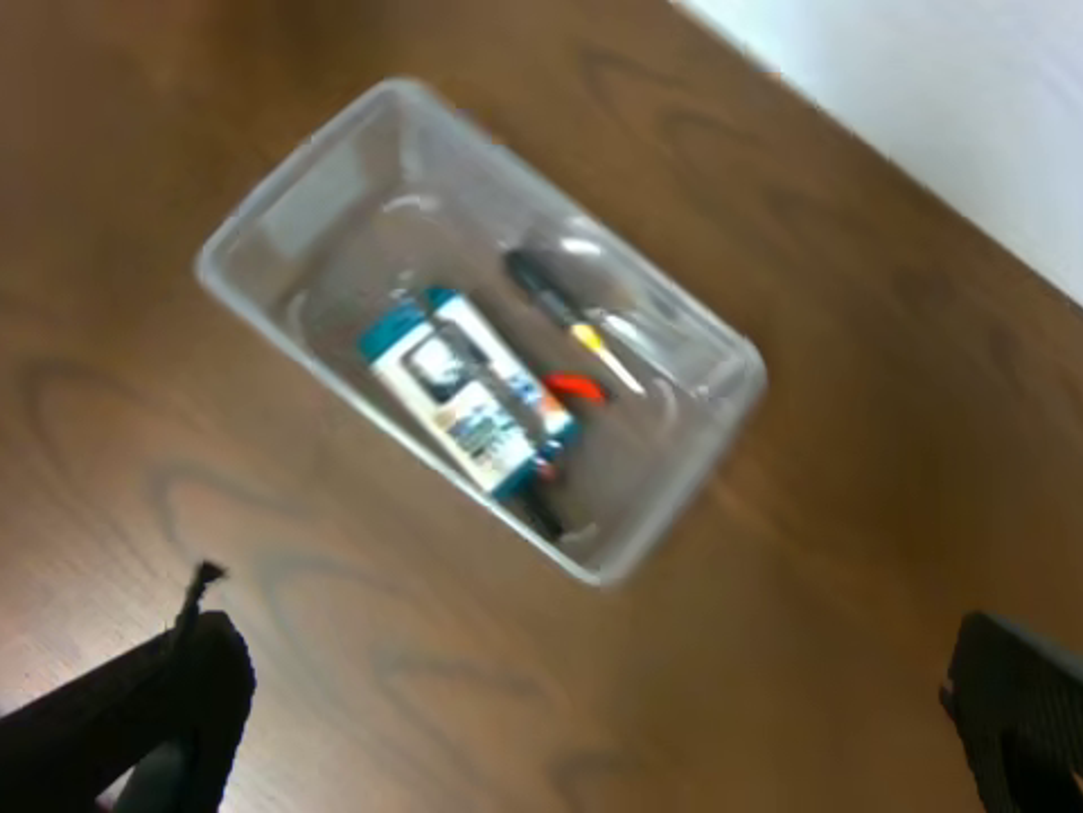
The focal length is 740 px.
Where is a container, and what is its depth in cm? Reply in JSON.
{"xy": [386, 215], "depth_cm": 56.0}
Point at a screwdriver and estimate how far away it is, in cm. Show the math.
Location: (526, 272)
Opposite edges: (509, 250), (627, 388)
Span in the image = √((627 - 509)² + (388 - 250)²) = 182 px
True span ≈ 13.7 cm
Distance from the camera = focal length · true span / span in the image = 740 · 13.7 / 182 = 55.7 cm
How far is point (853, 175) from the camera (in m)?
0.642
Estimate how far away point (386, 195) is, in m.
0.560
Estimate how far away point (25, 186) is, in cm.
51.9
